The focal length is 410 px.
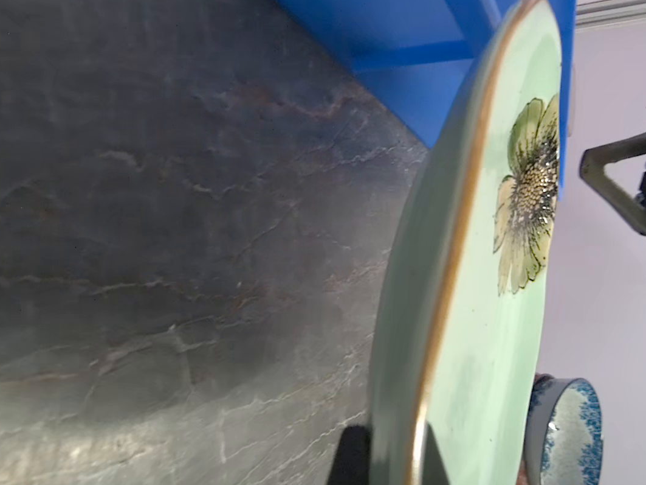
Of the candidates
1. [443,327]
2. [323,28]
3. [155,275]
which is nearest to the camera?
[443,327]

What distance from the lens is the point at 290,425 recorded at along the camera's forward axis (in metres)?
0.230

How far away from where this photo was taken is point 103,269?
14.9cm

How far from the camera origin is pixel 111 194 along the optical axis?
14.9cm

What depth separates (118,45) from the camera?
0.145 meters

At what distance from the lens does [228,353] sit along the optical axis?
19.3 centimetres

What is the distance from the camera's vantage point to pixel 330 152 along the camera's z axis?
0.238 metres

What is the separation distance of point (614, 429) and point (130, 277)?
2.506 feet

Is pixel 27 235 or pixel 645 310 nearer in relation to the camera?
pixel 27 235

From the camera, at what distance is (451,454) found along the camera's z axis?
116 millimetres

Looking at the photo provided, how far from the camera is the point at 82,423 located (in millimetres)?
150

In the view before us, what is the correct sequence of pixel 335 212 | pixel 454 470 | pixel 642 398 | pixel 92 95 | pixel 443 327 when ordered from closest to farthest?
pixel 443 327 < pixel 454 470 < pixel 92 95 < pixel 335 212 < pixel 642 398

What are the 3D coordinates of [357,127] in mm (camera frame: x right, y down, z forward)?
(23, -69, 257)

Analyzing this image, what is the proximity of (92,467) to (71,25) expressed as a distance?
0.436 feet

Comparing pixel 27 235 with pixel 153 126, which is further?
pixel 153 126

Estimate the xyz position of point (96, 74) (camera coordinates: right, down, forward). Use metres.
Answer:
(-0.071, -0.051, 0.141)

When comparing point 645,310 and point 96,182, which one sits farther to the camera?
point 645,310

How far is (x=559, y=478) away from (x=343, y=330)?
0.260m

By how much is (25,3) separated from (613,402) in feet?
2.661

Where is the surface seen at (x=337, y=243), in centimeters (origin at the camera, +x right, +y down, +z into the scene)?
(1.1, 0.0, 25.0)

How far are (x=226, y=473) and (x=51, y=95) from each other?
15.8cm

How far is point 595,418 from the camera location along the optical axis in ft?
1.160

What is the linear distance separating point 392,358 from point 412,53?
166mm
